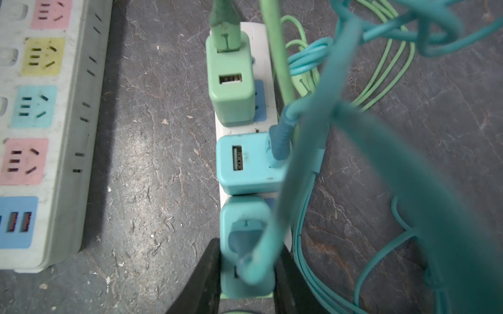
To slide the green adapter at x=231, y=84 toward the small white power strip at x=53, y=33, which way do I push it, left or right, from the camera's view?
left
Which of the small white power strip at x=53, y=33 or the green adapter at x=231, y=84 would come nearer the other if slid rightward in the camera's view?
the small white power strip
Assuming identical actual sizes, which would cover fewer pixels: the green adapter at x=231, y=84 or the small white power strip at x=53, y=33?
the small white power strip
